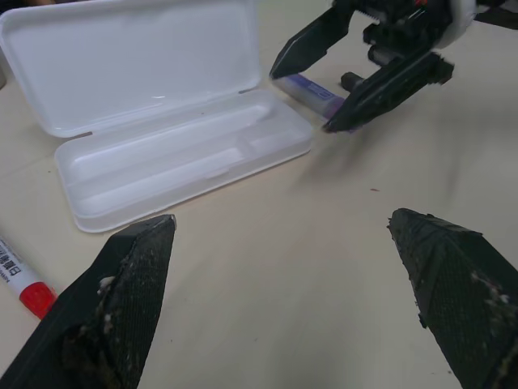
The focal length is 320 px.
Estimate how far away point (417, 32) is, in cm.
19.7
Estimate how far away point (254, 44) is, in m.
0.32
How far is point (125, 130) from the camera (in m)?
0.29
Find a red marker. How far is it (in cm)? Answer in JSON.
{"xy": [36, 296], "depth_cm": 17.8}
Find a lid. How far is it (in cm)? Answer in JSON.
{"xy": [69, 58], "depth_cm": 25.0}
